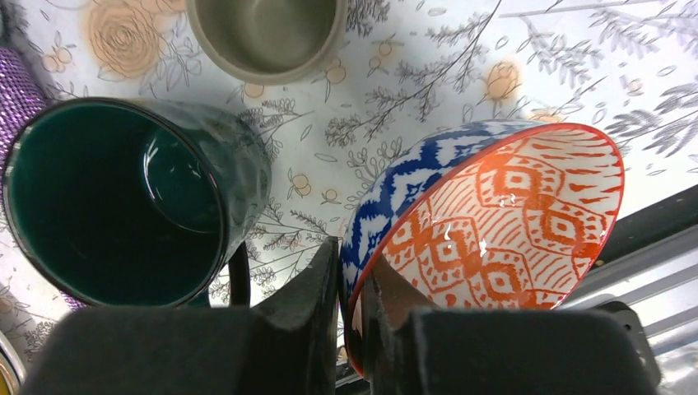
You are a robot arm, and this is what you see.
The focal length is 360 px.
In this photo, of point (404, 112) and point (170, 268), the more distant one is point (404, 112).
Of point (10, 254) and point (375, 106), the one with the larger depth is point (10, 254).
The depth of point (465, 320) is 3.3 centimeters.
